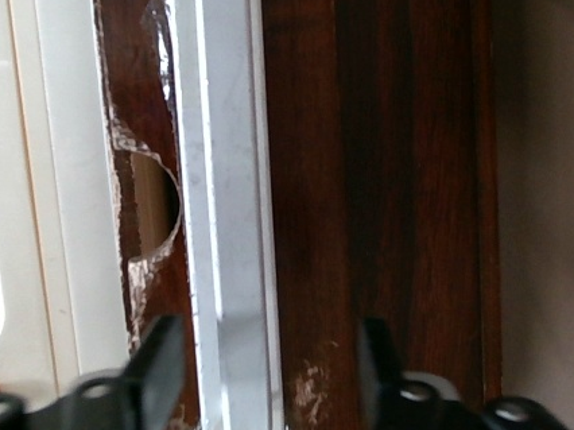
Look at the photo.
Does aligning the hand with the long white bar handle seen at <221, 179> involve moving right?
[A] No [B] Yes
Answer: [A]
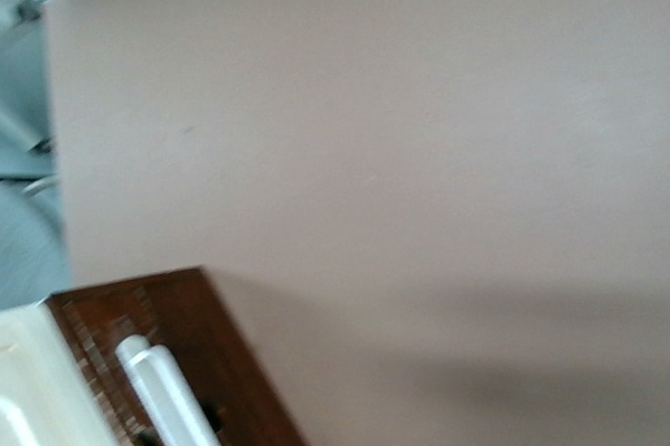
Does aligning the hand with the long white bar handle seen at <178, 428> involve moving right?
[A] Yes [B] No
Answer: [B]
